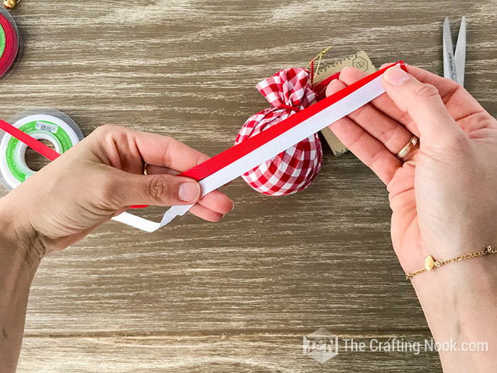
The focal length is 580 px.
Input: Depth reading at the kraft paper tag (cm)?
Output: Approx. 52.3 centimetres
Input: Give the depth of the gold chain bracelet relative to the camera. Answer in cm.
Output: Approx. 43.9 centimetres
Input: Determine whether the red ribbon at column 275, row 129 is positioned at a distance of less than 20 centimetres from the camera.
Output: No
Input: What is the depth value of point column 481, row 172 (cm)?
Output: Approx. 43.4 centimetres
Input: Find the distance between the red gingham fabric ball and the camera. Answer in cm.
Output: Approx. 46.3 centimetres
